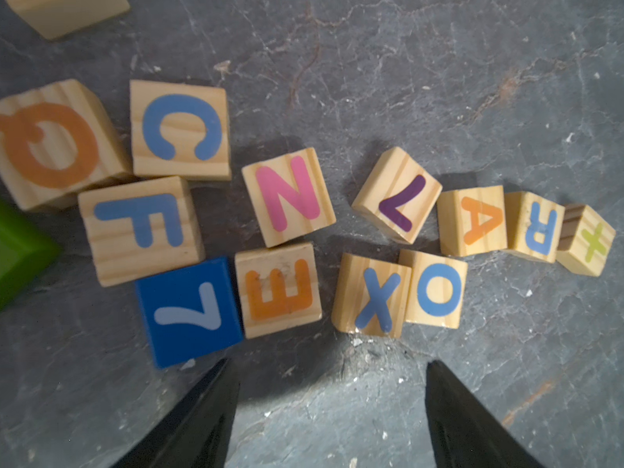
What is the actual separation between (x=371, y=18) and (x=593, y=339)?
228 mm

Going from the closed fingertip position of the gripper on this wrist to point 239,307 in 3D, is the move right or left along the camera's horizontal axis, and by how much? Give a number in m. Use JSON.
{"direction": "left", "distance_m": 0.036}

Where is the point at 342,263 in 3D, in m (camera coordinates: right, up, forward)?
(0.014, -0.012, 0.117)

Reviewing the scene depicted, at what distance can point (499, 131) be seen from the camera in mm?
141

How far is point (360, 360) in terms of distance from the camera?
0.12 metres

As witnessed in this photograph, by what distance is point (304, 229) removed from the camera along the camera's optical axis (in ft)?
0.34

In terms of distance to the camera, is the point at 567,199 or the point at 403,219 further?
the point at 567,199

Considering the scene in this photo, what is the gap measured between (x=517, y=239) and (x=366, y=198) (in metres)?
0.09

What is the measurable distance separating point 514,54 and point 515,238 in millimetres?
101

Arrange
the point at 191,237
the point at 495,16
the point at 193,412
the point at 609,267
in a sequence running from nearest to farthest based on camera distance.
the point at 193,412
the point at 191,237
the point at 495,16
the point at 609,267

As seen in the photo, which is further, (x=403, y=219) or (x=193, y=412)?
(x=403, y=219)

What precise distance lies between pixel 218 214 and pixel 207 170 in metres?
0.02

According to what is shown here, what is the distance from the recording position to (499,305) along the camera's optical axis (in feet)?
0.47

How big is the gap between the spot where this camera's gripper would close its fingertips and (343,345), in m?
0.03

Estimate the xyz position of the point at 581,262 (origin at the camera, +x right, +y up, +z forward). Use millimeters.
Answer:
(153, -15, 138)

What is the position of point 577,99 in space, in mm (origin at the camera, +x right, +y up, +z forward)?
(170, 80, 154)

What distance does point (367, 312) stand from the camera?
11.0 cm

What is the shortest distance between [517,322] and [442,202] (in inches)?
3.36

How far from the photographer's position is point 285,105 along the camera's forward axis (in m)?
0.11

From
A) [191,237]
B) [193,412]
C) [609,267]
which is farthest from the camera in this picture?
[609,267]

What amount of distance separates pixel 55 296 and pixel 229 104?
0.09 metres

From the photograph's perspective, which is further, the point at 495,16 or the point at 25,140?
the point at 495,16

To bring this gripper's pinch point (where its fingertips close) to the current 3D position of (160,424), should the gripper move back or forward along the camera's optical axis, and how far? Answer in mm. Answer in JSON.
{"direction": "back", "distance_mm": 28}

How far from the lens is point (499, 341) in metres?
0.14

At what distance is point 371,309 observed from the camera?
0.11m

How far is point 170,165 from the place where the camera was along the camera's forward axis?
9.3 centimetres

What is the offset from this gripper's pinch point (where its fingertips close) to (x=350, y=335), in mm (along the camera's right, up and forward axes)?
(12, 4, 27)
